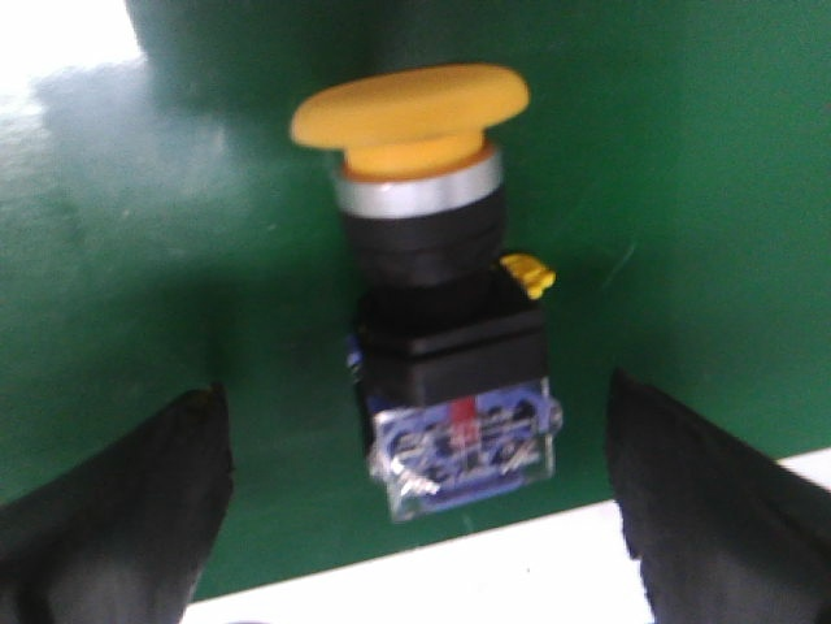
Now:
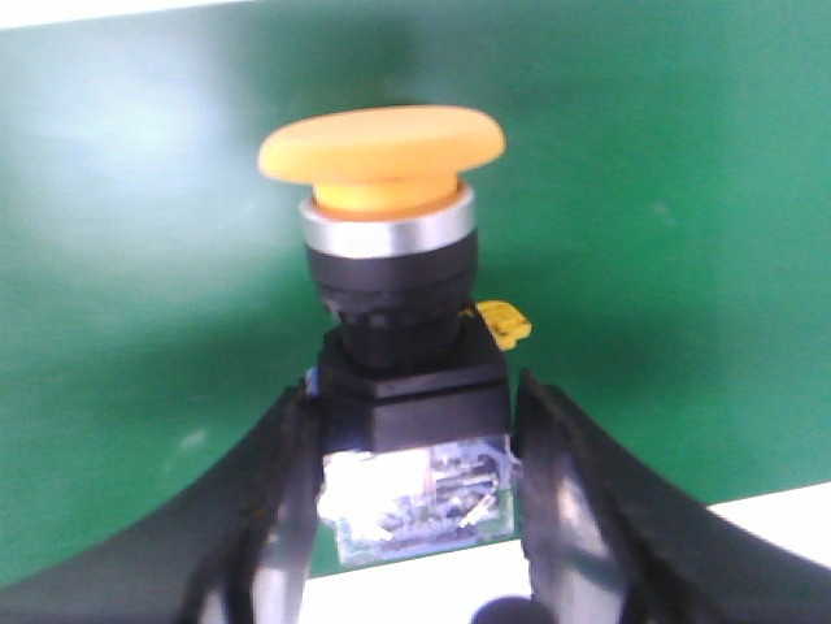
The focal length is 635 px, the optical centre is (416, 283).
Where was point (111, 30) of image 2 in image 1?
out of view
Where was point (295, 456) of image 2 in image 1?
on the gripper
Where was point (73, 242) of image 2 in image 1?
out of view
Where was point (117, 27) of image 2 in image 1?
out of view
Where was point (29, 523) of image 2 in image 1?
out of view
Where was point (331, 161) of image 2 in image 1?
moved
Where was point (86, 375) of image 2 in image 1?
out of view
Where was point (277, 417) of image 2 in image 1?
on the gripper
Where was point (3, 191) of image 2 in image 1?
out of view
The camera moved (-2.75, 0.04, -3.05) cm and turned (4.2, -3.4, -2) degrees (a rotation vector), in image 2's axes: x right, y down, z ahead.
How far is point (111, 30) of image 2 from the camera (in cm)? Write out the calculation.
Match in image 1: out of view, so can't triangulate
Depth by eye ≈ 14.3 cm
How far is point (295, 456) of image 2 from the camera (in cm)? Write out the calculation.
Match in image 1: it moves with the camera, so can't triangulate
Depth by eye ≈ 9.9 cm
